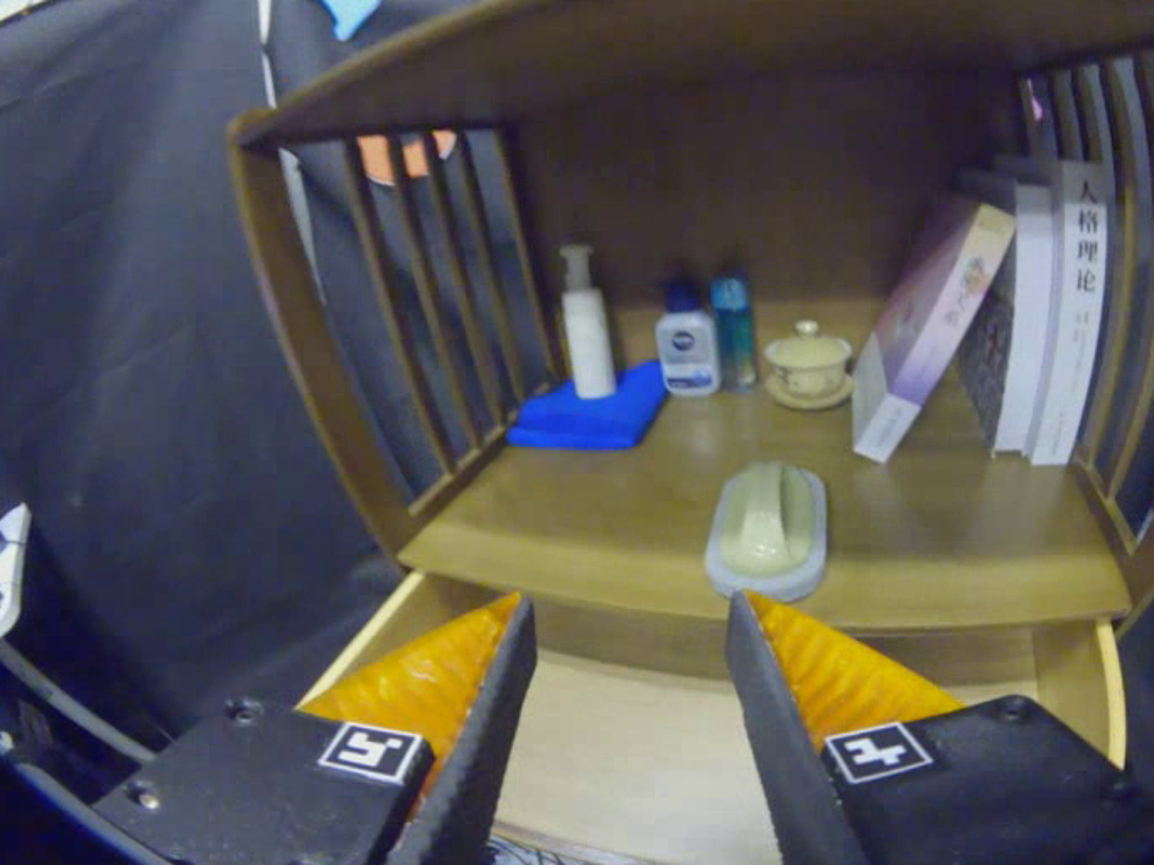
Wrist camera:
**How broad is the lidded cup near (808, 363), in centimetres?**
8.3

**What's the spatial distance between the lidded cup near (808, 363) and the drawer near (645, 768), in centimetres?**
41.7

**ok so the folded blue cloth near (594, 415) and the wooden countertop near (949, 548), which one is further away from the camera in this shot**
folded blue cloth

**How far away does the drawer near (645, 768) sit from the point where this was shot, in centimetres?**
29.2

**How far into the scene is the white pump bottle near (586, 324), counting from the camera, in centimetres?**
57.3

